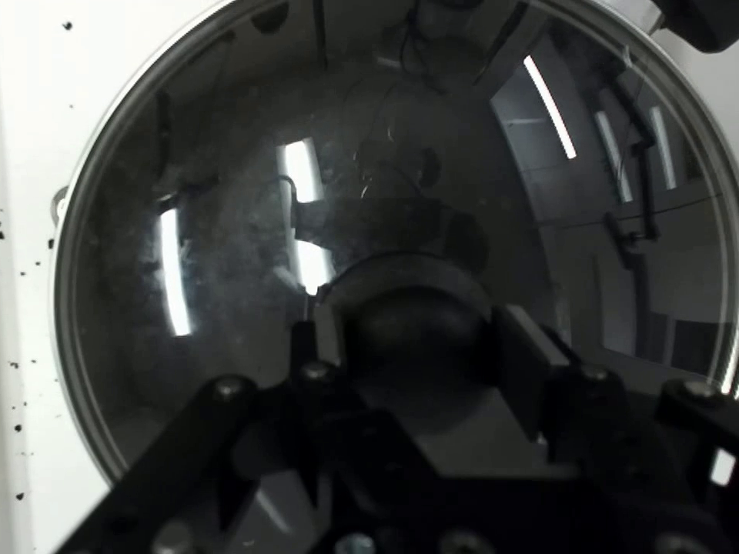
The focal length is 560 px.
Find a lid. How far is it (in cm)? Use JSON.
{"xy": [479, 135], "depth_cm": 20.0}
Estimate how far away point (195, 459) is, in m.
0.098
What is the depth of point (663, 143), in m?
0.200
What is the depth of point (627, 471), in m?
0.090
